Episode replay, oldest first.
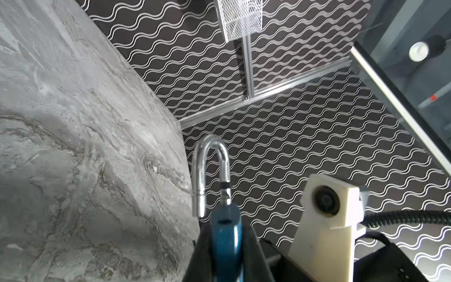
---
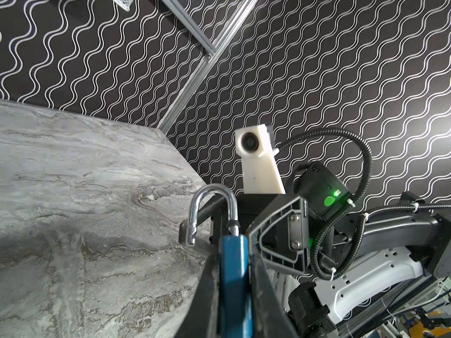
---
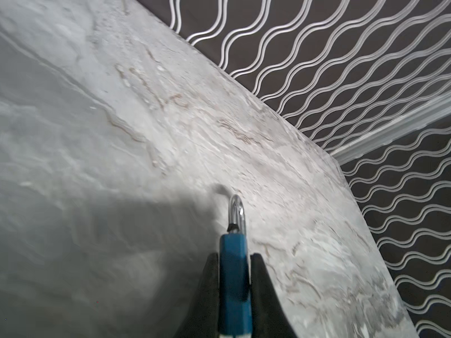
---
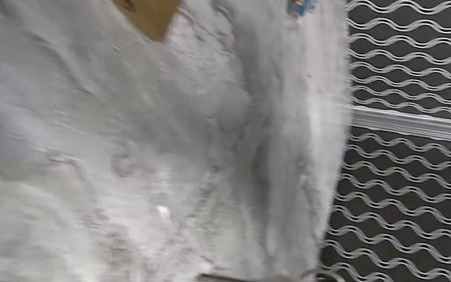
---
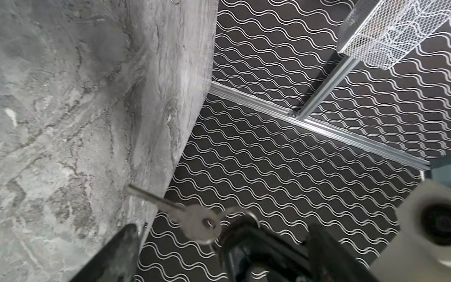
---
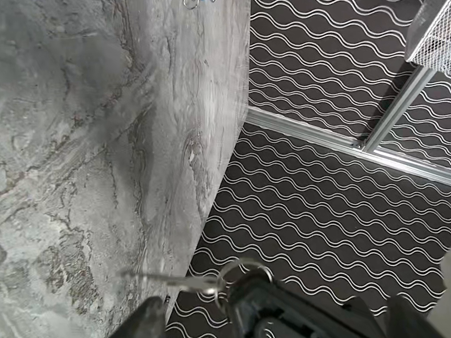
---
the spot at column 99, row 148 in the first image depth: 336 mm
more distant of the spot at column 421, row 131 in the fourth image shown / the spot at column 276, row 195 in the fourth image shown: the spot at column 421, row 131 in the fourth image shown
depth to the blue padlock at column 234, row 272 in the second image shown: 78 mm
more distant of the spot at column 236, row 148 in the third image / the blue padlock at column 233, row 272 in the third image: the spot at column 236, row 148 in the third image
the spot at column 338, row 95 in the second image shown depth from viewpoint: 599 mm
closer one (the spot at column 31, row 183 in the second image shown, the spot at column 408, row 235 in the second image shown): the spot at column 408, row 235 in the second image shown
